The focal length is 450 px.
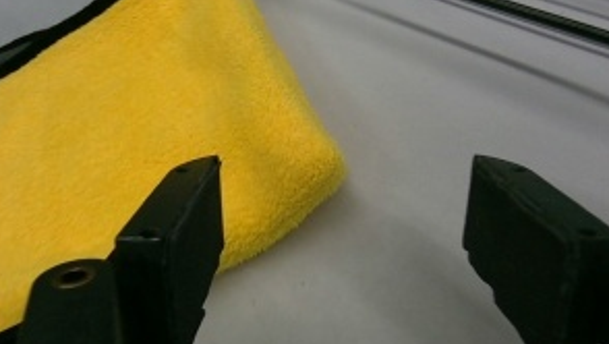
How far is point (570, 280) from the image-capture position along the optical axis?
0.222 ft

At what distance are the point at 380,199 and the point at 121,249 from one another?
3.78 inches

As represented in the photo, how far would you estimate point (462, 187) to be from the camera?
5.68 inches

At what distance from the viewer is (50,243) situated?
0.502 feet

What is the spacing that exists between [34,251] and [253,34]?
0.108m

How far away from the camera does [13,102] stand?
0.640 feet

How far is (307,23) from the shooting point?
8.06 inches

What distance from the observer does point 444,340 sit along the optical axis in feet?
0.398

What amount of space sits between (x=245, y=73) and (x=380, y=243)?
0.250ft

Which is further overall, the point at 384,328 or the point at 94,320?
the point at 384,328

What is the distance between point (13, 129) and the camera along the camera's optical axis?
0.189 m

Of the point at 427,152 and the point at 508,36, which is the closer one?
the point at 427,152

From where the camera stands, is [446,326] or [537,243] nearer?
[537,243]

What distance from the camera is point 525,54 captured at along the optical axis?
168mm

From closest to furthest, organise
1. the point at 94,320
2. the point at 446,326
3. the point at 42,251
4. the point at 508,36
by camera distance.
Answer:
the point at 94,320
the point at 446,326
the point at 42,251
the point at 508,36

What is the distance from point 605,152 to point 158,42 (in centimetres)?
17.3

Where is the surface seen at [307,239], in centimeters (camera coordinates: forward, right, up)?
(14.6, 0.1, -2.2)

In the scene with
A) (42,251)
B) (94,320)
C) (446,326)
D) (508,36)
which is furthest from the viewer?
(508,36)

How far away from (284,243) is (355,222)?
24 mm

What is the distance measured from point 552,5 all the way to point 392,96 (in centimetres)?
7.8

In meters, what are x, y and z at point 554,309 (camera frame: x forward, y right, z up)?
(0.071, 0.039, -0.022)

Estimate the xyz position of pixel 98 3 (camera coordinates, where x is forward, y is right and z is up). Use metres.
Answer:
(0.208, -0.097, 0.079)

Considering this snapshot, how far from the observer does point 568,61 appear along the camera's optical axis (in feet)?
0.533
